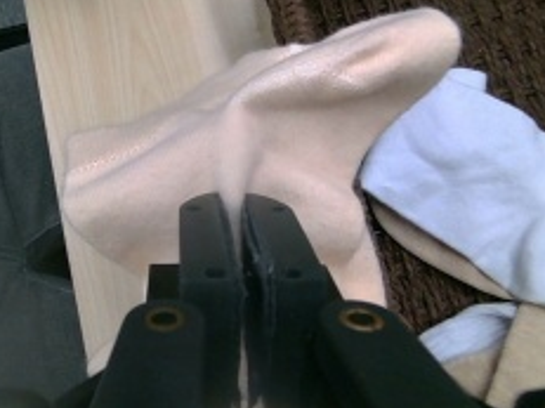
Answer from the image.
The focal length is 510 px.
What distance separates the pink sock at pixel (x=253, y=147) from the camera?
I'd estimate 5.0 inches.
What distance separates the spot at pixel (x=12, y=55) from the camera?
I'd estimate 16.7 inches.
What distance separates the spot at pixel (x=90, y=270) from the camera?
I'd estimate 11.5 inches.
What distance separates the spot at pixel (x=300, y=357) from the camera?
I'd estimate 3.2 inches.
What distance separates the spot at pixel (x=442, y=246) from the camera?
I'd estimate 10.8 inches.
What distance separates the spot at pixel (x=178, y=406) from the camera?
I'd estimate 2.2 inches.
